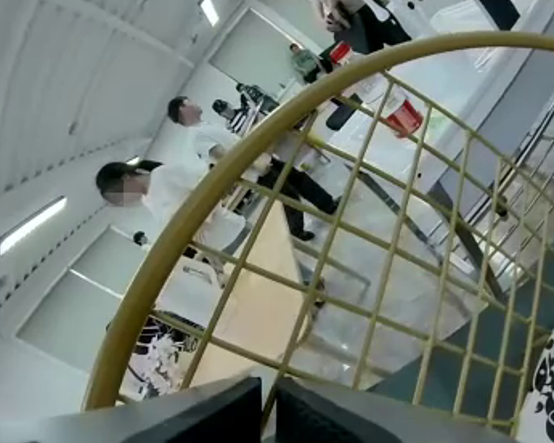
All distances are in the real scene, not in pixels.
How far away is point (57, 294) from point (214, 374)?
14.495 feet

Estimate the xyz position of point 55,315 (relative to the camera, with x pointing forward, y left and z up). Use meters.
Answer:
(2.869, 3.597, -1.388)

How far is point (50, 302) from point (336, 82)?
492.0 cm

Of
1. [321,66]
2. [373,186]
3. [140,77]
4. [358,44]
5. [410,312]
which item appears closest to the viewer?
[373,186]

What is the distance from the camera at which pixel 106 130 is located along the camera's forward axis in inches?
133.31

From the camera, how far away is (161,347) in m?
0.78

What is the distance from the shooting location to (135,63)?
2965 mm

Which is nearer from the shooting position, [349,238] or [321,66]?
[349,238]

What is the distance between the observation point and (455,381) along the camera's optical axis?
0.48 m

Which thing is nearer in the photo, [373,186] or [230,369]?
[230,369]

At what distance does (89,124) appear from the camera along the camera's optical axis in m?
2.81

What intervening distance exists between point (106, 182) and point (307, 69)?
523.3cm

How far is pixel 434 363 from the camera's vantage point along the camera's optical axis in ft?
1.82

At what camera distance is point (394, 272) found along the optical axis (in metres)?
1.23

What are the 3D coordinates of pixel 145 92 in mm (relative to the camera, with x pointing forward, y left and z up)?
(3808, 2285, 2349)

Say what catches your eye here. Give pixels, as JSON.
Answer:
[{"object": "gold grid", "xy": [403, 239]}]

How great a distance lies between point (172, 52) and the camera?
11.436 ft

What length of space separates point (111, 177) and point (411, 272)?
1.62m
